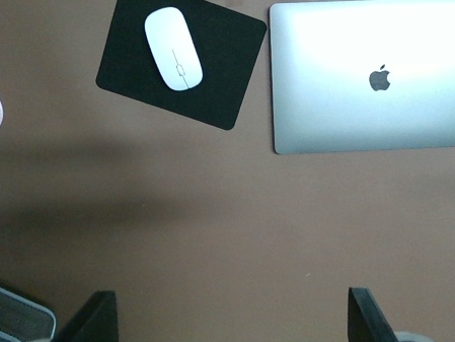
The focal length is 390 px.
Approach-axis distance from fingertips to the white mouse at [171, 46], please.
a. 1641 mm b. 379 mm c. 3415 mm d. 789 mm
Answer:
b
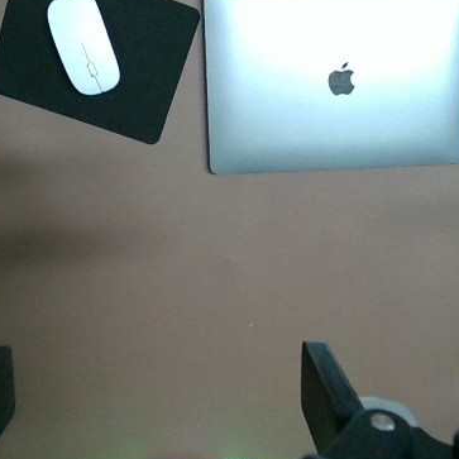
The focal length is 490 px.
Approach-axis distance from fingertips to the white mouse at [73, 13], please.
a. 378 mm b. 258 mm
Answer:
a
